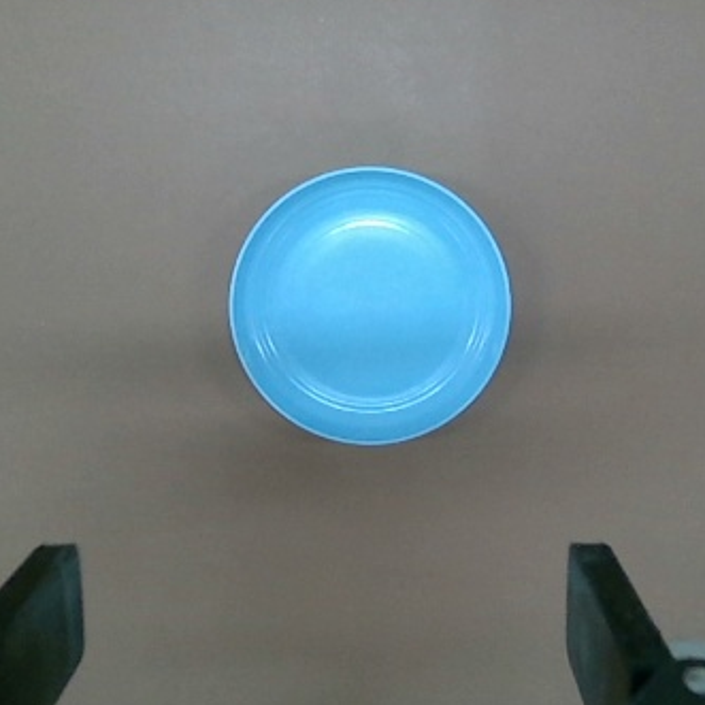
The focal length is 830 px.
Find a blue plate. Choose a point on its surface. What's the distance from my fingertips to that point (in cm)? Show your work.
Where the fingertips would meet: pixel (327, 562), depth ≈ 16.4 cm
Blue plate: pixel (369, 284), depth ≈ 59.8 cm
Ahead = object depth - fingertip depth = 59.8 - 16.4 = 43.4 cm
Right of the fingertips ≈ 0.3 cm
Down from the fingertips ≈ -3.7 cm
Total distance = √(ahead² + right² + down²) = √(43.4² + 0.3² + (-3.7)²) = 43.6 cm
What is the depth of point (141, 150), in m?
0.59
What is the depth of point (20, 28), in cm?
57.9
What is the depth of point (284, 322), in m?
0.60
